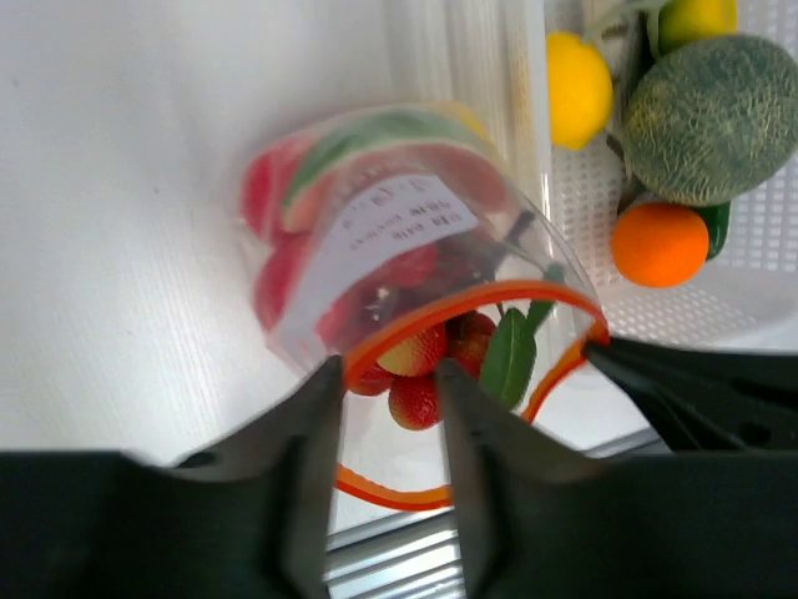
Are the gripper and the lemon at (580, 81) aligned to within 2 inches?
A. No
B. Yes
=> A
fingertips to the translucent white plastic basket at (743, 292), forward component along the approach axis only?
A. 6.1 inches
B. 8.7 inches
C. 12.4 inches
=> B
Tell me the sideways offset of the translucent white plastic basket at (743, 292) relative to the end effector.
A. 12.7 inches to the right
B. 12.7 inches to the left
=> A
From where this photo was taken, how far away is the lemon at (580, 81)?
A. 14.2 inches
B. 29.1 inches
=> A
